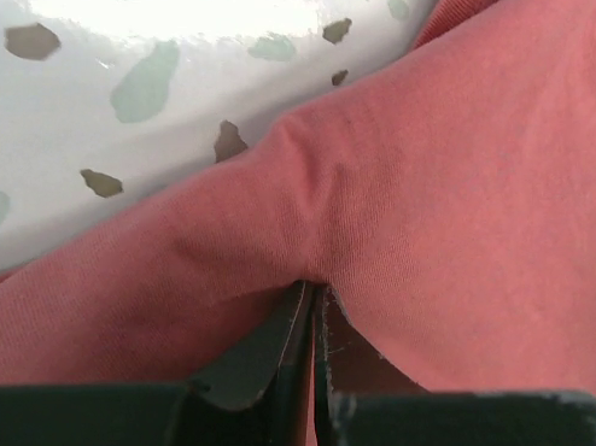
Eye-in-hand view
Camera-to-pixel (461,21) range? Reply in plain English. Close to 15.7 centimeters.
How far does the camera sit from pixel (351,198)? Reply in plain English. Pixel (351,198) sits about 14.1 centimeters away.
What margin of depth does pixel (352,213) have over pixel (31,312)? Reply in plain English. My estimate is 2.7 centimeters.
